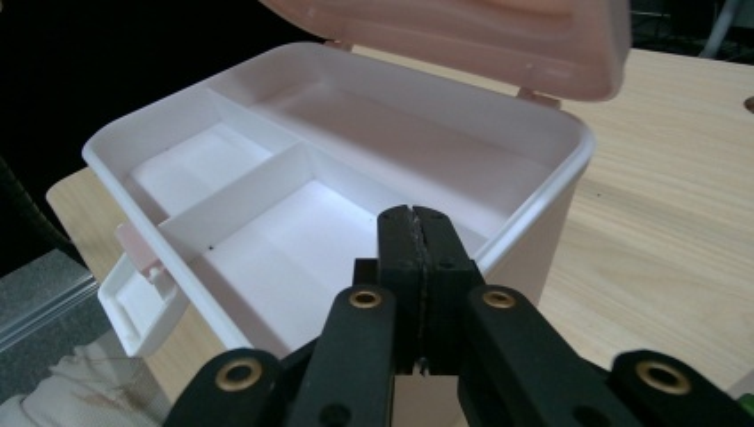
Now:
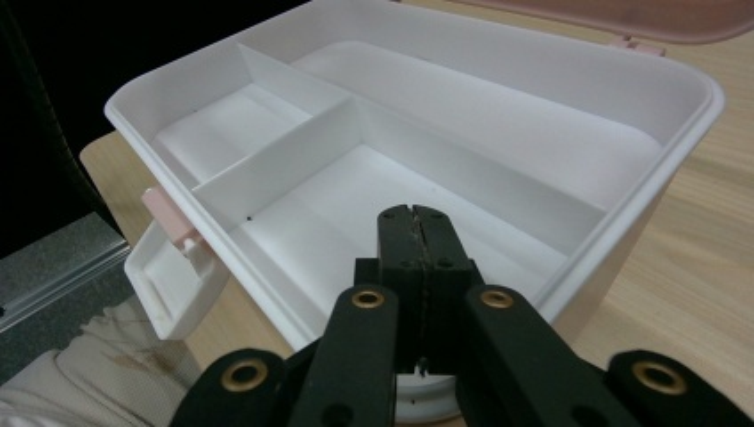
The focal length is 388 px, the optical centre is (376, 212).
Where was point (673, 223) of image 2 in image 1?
[601, 238]
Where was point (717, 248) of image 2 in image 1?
[637, 259]
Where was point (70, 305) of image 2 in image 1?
[34, 345]
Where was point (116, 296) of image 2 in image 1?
[85, 333]
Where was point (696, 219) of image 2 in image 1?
[620, 234]
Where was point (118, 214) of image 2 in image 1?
[84, 250]
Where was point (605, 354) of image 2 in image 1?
hidden
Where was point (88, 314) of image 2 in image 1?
[54, 354]
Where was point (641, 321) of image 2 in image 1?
[573, 328]
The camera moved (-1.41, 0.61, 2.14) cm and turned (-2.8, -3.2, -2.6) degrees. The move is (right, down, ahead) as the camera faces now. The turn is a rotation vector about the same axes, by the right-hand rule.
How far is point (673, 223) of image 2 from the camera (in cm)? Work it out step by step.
Same point in image 1: (601, 238)
Lens distortion: small
With the camera's turn undone = (601, 238) rotated by (2.8, 3.2, 2.6) degrees = (629, 231)
Disparity in x = 629 - 673 = -44 px
Pixels from centre = 629 - 376 = 253 px
Depth = (focal length * move right - pixels from centre * move ahead) / disparity = (388 * (-1.41) - 253 * 2.14) / (-44) = (-547.08 - 541.42) / (-44) = -1088.5 / (-44) = 24.7 cm
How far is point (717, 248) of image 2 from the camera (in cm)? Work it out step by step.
Same point in image 1: (637, 259)
Lens distortion: small
With the camera's turn undone = (637, 259) rotated by (2.8, 3.2, 2.6) degrees = (666, 254)
Disparity in x = 666 - 717 = -51 px
Pixels from centre = 666 - 376 = 290 px
Depth = (focal length * move right - pixels from centre * move ahead) / disparity = (388 * (-1.41) - 290 * 2.14) / (-51) = (-547.08 - 620.6) / (-51) = -1167.68 / (-51) = 22.9 cm
